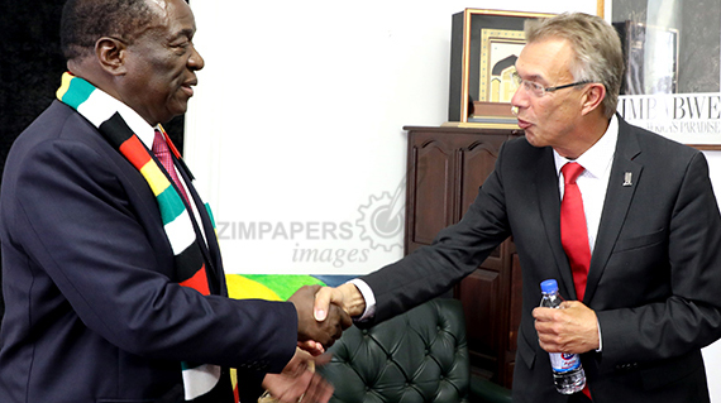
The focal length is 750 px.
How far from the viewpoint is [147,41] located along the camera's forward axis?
1556 mm

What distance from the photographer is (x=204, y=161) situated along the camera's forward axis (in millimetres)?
3532

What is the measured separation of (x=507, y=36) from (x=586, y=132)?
5.34 ft

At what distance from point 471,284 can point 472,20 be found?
49.6 inches

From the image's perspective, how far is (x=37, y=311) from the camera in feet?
4.68

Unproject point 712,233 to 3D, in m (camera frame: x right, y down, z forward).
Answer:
(0.91, 0.08, 1.92)

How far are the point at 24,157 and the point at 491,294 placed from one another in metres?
2.40

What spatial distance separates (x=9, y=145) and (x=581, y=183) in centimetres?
236

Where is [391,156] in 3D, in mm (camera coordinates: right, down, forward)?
(160, -235, 3852)

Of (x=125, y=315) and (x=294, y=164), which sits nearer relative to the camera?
(x=125, y=315)

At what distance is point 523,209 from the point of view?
215 centimetres

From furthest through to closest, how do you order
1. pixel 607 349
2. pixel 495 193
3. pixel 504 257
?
1. pixel 504 257
2. pixel 495 193
3. pixel 607 349

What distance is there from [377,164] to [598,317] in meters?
2.07

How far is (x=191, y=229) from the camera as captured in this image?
1.54 m

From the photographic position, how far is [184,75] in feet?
5.35

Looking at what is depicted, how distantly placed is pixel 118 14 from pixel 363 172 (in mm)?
2365

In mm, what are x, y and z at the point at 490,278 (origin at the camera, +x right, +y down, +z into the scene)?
(592, 352, 3397)

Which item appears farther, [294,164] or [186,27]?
[294,164]

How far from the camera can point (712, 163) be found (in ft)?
11.9

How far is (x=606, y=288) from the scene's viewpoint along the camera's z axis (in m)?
1.93

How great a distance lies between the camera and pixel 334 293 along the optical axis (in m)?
2.20

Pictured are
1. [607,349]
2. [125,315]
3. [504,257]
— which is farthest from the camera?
[504,257]

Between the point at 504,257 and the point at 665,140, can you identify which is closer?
the point at 665,140
